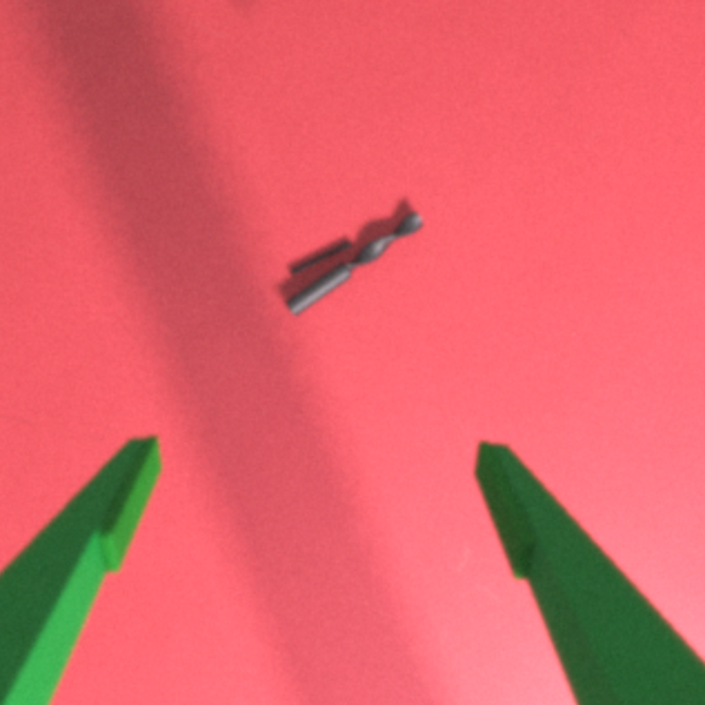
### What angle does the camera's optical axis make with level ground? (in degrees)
79 deg

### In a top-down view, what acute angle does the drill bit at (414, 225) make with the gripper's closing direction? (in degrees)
35 deg

